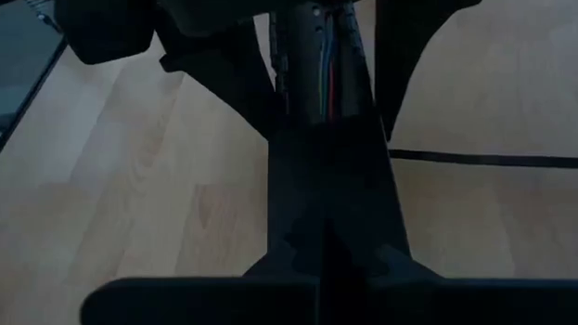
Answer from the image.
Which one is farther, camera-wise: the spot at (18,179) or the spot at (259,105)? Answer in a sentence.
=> I'd go with the spot at (18,179).
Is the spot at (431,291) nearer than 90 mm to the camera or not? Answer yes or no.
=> yes
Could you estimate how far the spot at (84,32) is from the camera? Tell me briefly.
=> Estimated at 107 mm.
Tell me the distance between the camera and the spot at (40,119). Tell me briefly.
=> Looks like 299 mm.
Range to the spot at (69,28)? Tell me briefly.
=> Somewhere near 106 mm.
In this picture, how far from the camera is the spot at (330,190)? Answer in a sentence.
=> I'd say 110 mm.
